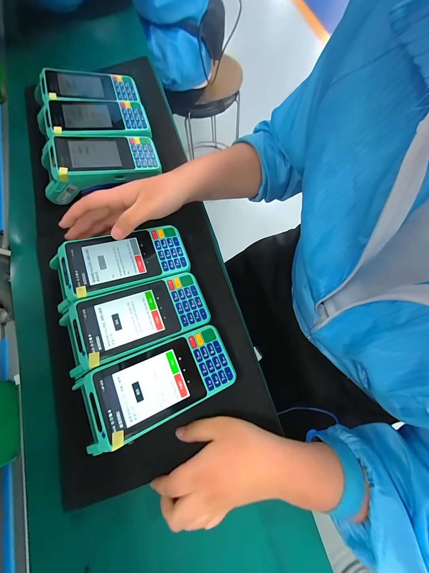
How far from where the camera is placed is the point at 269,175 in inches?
13.60

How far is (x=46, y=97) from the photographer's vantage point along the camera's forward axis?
0.36 m

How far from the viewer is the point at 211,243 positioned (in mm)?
366

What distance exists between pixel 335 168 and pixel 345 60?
8.3 cm

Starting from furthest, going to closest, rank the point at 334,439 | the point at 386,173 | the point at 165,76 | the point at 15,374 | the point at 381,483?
the point at 165,76
the point at 15,374
the point at 334,439
the point at 381,483
the point at 386,173

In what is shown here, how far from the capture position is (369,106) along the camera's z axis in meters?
0.19

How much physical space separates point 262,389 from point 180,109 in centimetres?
96.0

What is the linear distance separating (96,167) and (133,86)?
0.687 feet

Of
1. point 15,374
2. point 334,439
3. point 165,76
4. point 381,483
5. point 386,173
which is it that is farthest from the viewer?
point 165,76

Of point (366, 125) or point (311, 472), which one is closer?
point (366, 125)

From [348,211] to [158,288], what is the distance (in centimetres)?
22.3

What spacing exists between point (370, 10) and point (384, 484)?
393 mm

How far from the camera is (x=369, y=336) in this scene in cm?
23.4

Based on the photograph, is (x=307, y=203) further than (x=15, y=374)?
No

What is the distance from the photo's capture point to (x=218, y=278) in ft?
1.19

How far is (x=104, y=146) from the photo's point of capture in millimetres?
350

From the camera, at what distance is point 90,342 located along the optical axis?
0.829 ft

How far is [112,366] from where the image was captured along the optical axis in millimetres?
248

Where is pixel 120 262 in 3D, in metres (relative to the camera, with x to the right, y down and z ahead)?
(-0.117, -0.030, 0.294)

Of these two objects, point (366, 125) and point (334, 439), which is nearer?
point (366, 125)

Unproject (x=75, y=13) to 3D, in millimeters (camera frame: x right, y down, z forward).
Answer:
(-324, -633, 524)

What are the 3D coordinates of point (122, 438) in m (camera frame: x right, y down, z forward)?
(-0.086, 0.140, 0.227)

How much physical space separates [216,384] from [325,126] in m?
0.28
